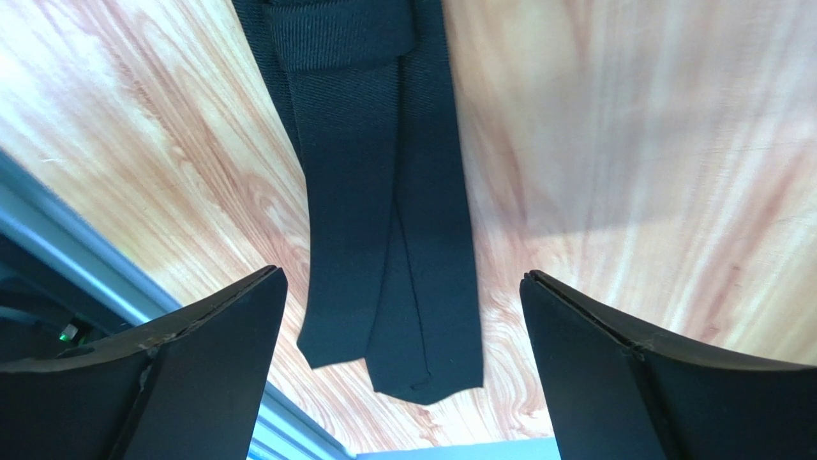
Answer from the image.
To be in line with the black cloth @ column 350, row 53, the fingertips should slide 0.014 meters left.
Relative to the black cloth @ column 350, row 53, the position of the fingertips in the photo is lower.
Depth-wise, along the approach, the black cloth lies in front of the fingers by 0.025 meters.
